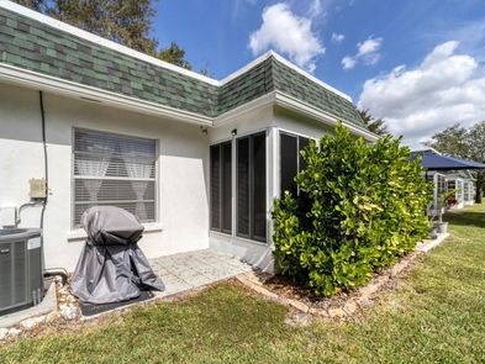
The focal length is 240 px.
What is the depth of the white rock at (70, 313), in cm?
300.6
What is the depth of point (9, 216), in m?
3.607
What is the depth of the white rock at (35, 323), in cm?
276.2
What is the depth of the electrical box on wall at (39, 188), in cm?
381.8
